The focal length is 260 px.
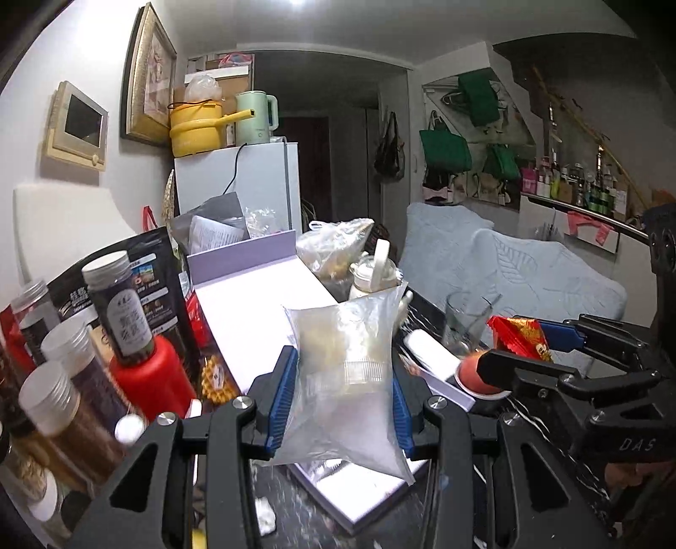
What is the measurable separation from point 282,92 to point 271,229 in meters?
2.54

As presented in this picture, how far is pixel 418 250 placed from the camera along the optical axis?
1.01 m

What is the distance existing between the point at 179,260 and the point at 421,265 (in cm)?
83.4

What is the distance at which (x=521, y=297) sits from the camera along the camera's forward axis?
1.628 ft

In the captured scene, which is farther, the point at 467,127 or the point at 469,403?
the point at 467,127

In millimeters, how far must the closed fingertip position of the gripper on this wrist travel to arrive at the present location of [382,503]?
197

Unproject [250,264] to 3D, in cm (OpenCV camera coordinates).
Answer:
(-16.4, -4.0, 47.6)

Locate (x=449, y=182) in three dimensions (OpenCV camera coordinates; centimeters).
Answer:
(90.7, -83.0, 183.4)

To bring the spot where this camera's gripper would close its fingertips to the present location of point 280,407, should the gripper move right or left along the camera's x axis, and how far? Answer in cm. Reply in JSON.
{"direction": "left", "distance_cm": 1.9}

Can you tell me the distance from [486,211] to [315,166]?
8.345ft

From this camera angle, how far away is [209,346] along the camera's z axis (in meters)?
0.39

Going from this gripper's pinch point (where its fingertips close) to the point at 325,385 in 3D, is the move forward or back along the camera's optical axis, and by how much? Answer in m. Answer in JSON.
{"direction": "back", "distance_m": 0.036}

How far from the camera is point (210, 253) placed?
415 mm

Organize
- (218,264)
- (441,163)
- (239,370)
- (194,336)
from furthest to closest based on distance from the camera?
(441,163) > (218,264) > (194,336) > (239,370)

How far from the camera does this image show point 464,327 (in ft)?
1.29

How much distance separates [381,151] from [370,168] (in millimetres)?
801

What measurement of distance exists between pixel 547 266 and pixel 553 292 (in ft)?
0.23

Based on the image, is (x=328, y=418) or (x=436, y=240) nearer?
(x=328, y=418)

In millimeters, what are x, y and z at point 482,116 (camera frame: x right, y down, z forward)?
(1287, -1492, 1654)

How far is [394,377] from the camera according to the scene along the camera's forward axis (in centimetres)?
9.5

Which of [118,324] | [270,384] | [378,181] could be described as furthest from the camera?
[378,181]

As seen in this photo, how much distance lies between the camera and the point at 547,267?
0.46m

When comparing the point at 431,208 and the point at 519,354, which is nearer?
the point at 519,354

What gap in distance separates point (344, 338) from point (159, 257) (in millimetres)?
346

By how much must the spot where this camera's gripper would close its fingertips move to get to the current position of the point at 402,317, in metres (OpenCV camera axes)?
(0.120, 0.024, 0.331)

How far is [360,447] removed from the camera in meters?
0.09

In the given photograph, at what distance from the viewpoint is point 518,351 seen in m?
0.10
